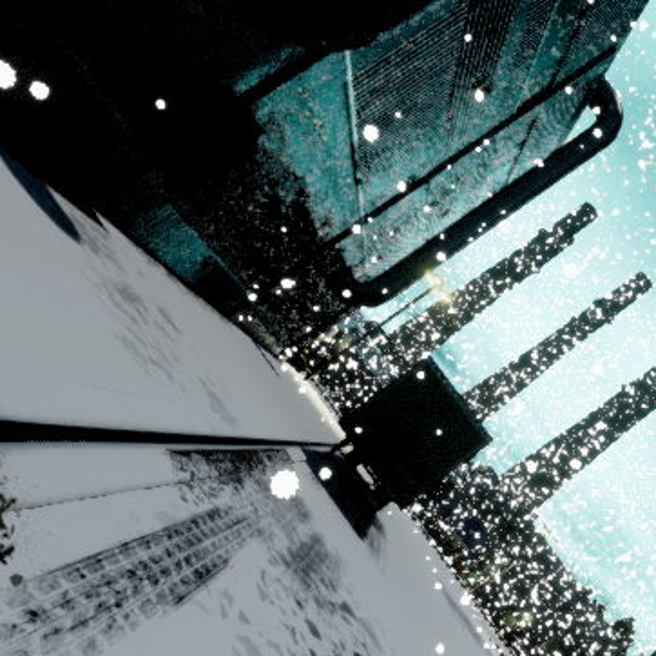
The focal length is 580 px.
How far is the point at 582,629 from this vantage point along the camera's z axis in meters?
58.2

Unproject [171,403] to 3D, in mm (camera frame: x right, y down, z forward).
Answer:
(-1510, 773, 5985)

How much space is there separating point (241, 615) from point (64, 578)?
1.95 metres

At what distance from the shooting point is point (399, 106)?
44.5 feet

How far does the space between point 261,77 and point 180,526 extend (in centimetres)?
769

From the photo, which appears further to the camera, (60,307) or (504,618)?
(504,618)

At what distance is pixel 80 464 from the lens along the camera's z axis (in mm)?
3961

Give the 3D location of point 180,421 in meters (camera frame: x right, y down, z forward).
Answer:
(-1.38, 0.92, 5.76)

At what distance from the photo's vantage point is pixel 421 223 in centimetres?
2225

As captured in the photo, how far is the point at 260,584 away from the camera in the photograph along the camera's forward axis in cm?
551

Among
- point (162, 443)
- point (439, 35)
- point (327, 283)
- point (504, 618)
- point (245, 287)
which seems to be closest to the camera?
point (162, 443)

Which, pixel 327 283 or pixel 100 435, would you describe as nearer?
pixel 100 435

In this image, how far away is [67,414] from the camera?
3.77 metres

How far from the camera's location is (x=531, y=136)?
2140cm

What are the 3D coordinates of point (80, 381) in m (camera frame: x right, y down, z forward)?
(-1.72, 0.41, 4.41)

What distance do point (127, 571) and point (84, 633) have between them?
0.77 meters

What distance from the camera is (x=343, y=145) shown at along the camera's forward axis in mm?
13587

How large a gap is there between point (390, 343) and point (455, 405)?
208ft

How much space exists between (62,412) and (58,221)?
423cm

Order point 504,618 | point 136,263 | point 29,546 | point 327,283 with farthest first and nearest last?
point 504,618
point 327,283
point 136,263
point 29,546

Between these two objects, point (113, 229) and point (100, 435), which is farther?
point (113, 229)

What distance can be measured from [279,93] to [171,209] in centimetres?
306

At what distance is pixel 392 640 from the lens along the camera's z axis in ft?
29.3
